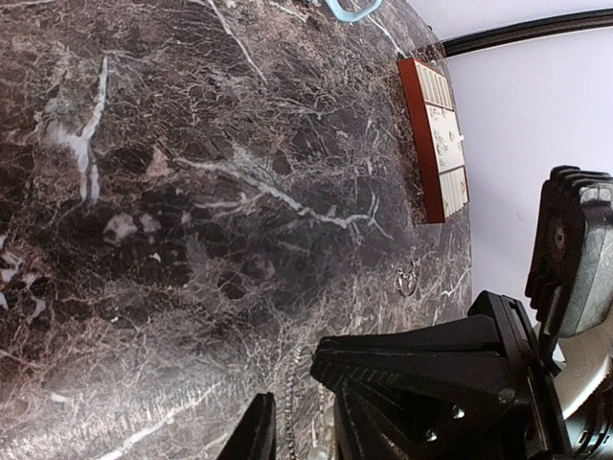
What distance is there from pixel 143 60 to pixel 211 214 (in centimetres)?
9.0

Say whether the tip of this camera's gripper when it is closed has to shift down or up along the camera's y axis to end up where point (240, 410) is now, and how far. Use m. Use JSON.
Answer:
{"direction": "down", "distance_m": 0.053}

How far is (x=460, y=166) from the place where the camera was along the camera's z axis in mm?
461

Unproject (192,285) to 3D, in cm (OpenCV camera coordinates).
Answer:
(-5.4, 2.7, 15.9)

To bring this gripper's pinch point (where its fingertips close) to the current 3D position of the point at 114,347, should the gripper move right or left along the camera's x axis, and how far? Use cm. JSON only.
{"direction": "left", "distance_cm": 8.5}

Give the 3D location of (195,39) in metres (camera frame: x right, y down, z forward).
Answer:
(-0.059, -0.110, 0.162)

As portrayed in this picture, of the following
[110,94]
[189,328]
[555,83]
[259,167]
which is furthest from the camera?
[555,83]

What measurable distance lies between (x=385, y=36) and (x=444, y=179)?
198mm

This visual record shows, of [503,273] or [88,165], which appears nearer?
[88,165]

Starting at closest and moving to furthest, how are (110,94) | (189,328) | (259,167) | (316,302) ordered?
(110,94)
(189,328)
(259,167)
(316,302)

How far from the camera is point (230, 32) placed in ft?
0.591

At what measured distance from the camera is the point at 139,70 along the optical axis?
0.453 ft

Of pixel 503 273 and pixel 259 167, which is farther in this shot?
pixel 503 273

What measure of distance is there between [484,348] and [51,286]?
0.597 feet

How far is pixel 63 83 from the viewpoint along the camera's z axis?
11.0 centimetres

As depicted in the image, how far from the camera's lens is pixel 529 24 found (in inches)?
19.05

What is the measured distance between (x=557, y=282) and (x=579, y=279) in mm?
10

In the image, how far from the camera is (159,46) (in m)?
0.145

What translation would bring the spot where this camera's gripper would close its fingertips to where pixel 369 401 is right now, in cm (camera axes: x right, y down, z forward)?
(2.8, 2.0, 3.6)

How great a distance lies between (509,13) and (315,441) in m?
0.781

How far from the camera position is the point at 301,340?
21.6cm

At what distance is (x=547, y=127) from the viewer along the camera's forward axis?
0.517 m

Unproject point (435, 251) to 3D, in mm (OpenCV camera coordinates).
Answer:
(183, 27, 414)

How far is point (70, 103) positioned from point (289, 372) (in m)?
0.201

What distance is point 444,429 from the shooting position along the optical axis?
0.111 m

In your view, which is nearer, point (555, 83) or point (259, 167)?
point (259, 167)

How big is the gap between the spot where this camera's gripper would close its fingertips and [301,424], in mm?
147
